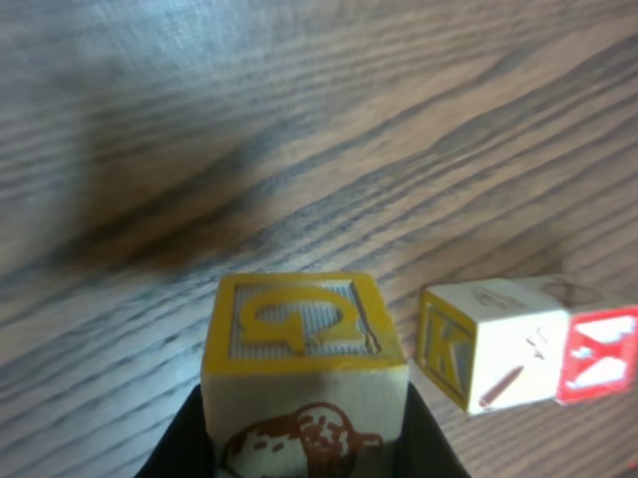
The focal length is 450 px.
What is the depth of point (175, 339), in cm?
13.0
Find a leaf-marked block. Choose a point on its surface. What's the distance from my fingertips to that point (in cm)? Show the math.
Where the fingertips would meet: at (292, 409), depth: about 9.5 cm
Leaf-marked block: at (305, 371), depth: about 6.9 cm
Forward = object depth - fingertip depth = 6.9 - 9.5 = -2.6 cm
Right of the fingertips: about 0.2 cm
Down from the fingertips: about -1.5 cm
Distance = sqrt(forward^2 + right^2 + down^2) = sqrt((-2.6)^2 + 0.2^2 + (-1.5)^2) = 3.0 cm
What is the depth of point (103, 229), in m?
0.12
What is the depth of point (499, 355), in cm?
12.6
